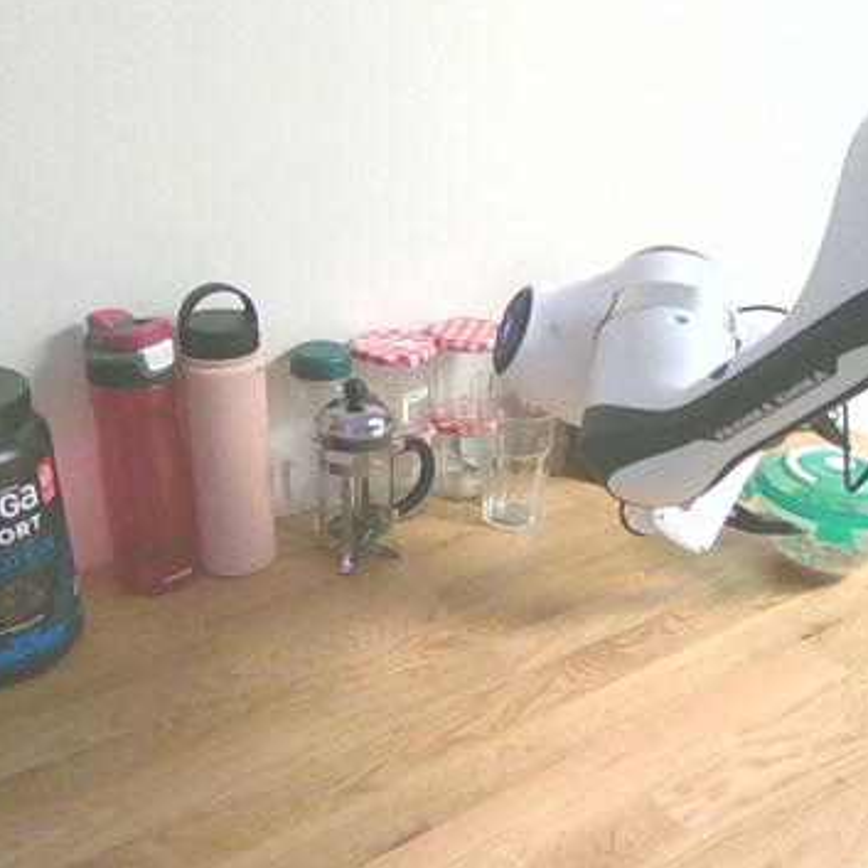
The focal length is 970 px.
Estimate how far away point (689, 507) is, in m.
0.811
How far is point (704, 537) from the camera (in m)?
0.826
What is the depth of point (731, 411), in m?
0.559
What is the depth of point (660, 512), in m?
0.801
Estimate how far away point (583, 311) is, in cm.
67.2
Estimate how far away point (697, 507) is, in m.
0.813
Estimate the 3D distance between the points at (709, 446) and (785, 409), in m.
0.055
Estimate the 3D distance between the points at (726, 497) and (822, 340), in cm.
32.7
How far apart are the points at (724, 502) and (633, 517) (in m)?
0.080
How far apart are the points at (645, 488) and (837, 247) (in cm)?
19.5
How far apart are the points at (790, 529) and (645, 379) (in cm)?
32.1
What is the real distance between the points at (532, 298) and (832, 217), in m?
0.244
